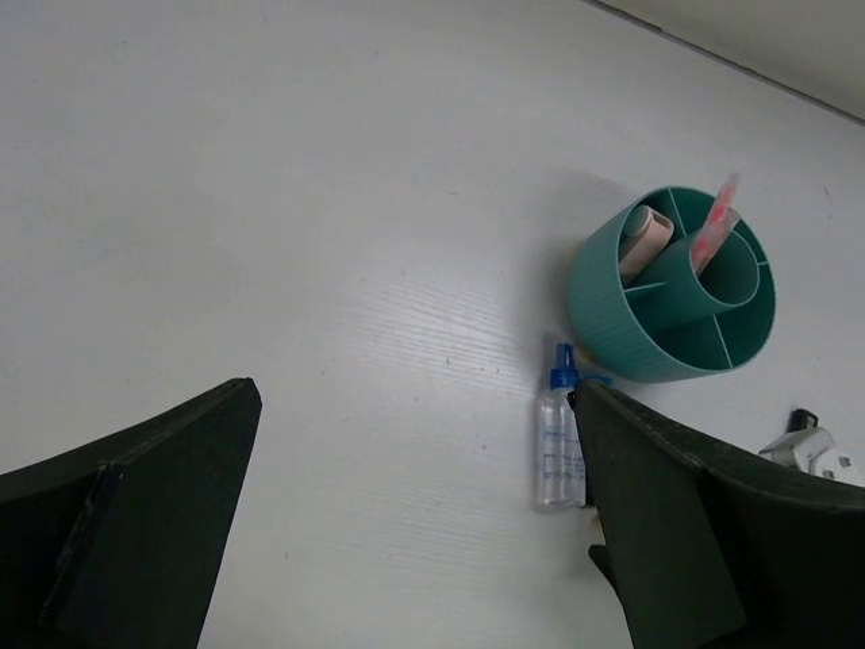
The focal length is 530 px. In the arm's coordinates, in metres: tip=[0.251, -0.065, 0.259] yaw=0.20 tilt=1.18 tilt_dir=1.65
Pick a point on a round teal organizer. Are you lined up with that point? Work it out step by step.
Round teal organizer: at (680, 325)
Spot straight below the gripper: (330, 445)
Gap right in the picture ~ 0.260 m
Gap up in the picture ~ 0.092 m
Picture right, in the arm's axes = (cos(yaw), sin(yaw)) = (cos(0.20), sin(0.20)) = (0.980, 0.199)
Picture up, in the arm's axes = (-sin(yaw), cos(yaw)) = (-0.199, 0.980)
Move = gap right * picture right + gap up * picture up = 0.260 * (0.980, 0.199) + 0.092 * (-0.199, 0.980) = (0.236, 0.142) m
New position = tip + move = (0.251, -0.065) + (0.236, 0.142) = (0.487, 0.077) m
Distance to move = sqrt(0.236**2 + 0.142**2) = 0.275 m
Lined up (within 0.02 m)? 0.275 >= 0.02, so no
